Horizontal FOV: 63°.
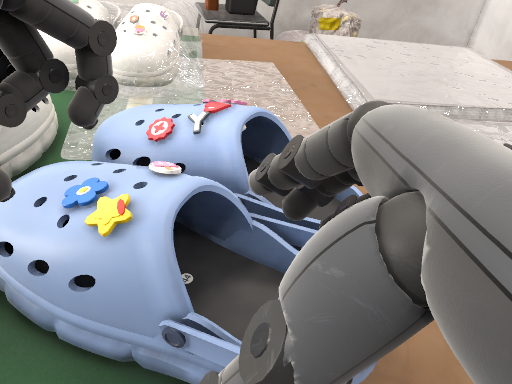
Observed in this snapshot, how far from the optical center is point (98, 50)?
0.205 m

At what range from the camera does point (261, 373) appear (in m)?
0.101

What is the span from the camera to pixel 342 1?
2.677 meters

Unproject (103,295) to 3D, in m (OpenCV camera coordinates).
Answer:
(-0.091, 0.062, 0.249)

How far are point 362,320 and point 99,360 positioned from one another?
0.251m

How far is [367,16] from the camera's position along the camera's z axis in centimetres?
300.5

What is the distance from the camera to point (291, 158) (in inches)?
6.65

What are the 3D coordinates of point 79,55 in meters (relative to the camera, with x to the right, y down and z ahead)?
(-0.088, -0.068, 0.206)

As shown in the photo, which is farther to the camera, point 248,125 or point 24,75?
point 248,125

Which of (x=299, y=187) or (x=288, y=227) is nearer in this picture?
(x=299, y=187)

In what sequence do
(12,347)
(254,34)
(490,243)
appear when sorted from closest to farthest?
(490,243)
(12,347)
(254,34)

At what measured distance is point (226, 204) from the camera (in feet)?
1.015

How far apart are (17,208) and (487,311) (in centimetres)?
29.8

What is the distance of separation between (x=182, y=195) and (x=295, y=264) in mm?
170

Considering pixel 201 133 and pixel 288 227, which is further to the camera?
pixel 201 133

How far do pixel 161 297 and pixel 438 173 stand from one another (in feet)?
0.628

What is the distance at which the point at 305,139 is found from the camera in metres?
0.166

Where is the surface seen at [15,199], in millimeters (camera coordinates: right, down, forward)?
(-169, 5, 292)

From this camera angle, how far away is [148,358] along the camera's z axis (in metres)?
0.265

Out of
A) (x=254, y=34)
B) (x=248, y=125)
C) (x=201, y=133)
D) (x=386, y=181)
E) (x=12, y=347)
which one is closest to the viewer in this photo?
(x=386, y=181)

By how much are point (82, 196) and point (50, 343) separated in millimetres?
109

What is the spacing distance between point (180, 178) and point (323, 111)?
451mm

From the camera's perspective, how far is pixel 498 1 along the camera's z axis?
9.622 feet
